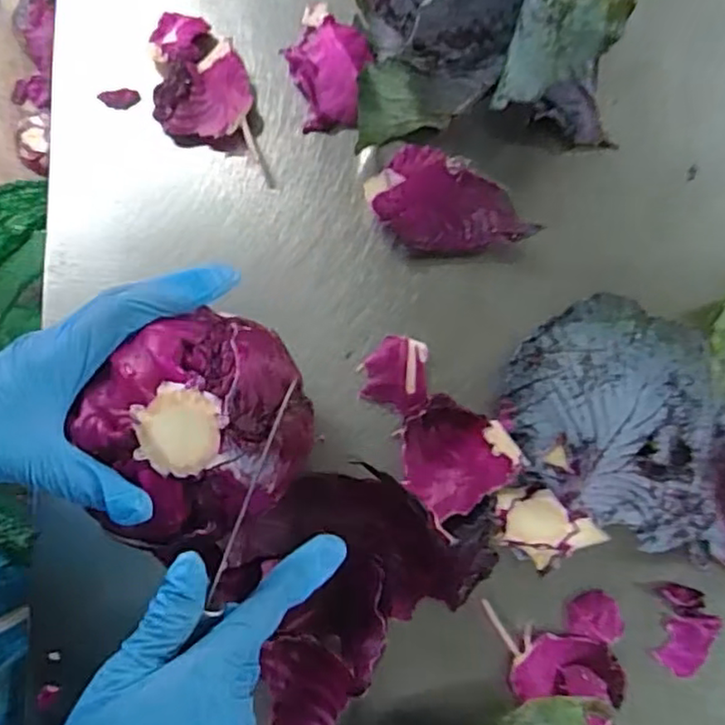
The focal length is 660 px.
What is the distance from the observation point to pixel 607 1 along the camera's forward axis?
369 mm

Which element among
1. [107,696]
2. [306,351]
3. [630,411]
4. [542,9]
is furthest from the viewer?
[306,351]

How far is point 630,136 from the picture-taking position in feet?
1.642

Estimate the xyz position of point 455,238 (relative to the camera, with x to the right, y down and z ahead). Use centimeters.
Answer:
(6.8, -9.1, 48.2)

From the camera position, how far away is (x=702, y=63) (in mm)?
522

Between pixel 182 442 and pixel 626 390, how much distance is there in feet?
0.931

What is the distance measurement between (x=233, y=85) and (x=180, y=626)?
0.387 meters

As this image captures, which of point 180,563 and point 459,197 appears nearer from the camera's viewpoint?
point 180,563

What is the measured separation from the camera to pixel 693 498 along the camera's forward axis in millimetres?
376

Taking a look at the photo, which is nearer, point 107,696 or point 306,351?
point 107,696

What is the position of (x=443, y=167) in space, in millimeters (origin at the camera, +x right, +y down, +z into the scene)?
(60, -144, 487)

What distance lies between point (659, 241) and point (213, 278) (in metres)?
0.339

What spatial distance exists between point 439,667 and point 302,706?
9.4cm

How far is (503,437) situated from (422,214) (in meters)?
0.174

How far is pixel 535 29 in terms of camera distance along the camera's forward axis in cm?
38.6

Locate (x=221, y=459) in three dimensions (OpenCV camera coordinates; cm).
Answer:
(-6.9, 4.8, 32.3)

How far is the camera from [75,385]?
12.74 inches

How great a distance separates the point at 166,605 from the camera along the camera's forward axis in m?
0.286

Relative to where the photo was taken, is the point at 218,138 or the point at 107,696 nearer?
the point at 107,696

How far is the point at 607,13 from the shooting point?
1.215ft

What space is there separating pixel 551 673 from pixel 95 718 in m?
0.277

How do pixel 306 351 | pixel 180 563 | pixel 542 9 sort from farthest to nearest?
pixel 306 351 → pixel 542 9 → pixel 180 563

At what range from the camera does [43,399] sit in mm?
318
